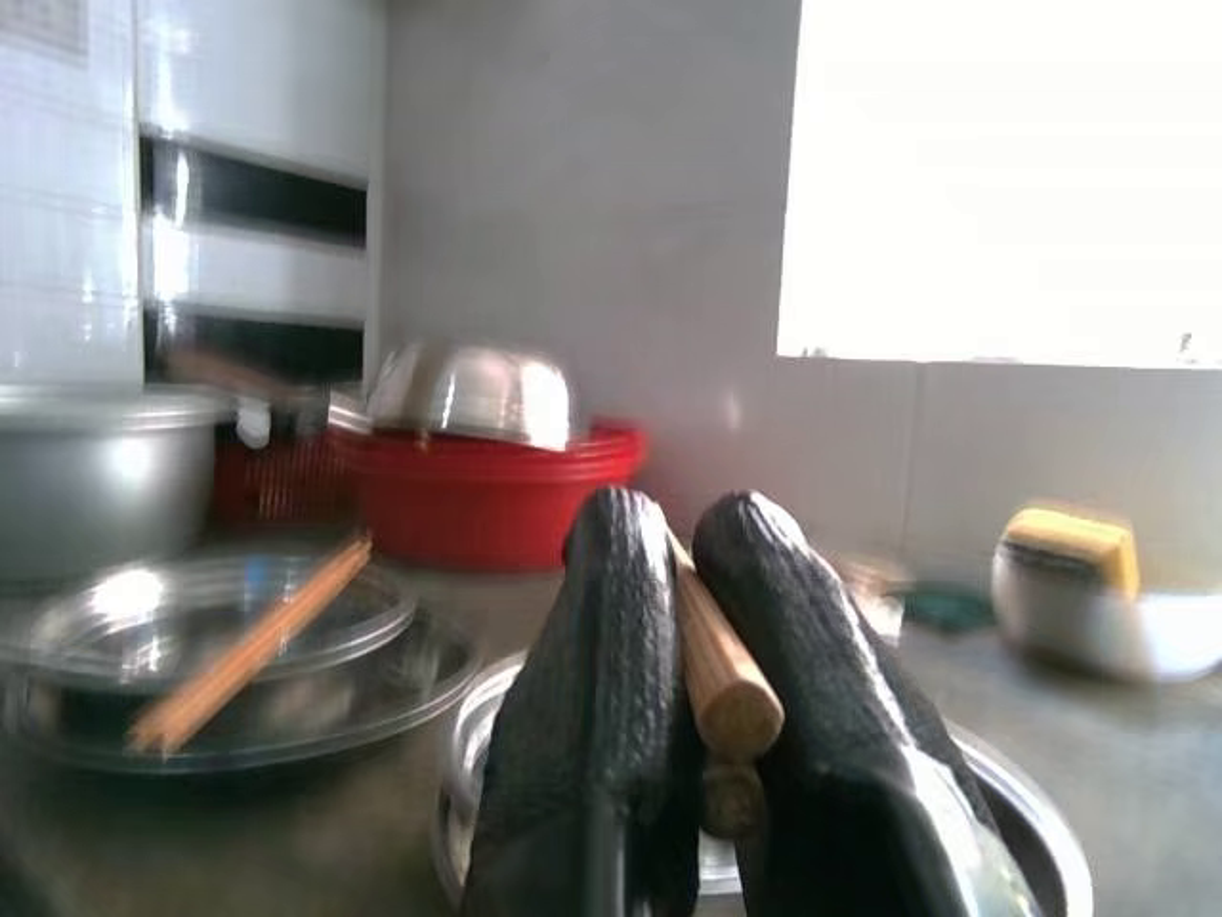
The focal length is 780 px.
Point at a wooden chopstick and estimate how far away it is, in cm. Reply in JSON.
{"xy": [180, 715], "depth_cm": 23.7}
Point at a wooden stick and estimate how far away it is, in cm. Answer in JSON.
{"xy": [739, 715], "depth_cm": 6.0}
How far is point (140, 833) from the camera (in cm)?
26.6
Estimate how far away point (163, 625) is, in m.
0.369
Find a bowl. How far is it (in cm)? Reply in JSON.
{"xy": [489, 392], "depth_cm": 63.8}
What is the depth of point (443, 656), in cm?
37.5
